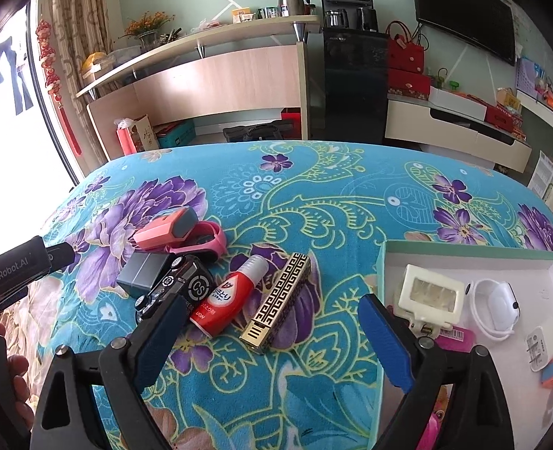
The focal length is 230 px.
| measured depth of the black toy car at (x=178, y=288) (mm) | 140 |
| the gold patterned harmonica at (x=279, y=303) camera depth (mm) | 144 |
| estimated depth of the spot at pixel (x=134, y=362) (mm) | 55 |
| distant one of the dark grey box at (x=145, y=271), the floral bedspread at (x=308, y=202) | floral bedspread |
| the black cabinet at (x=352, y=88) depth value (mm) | 925 |
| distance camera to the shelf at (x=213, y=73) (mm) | 1103 |
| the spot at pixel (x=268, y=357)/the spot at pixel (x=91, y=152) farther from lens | spot at pixel (x=91, y=152) |
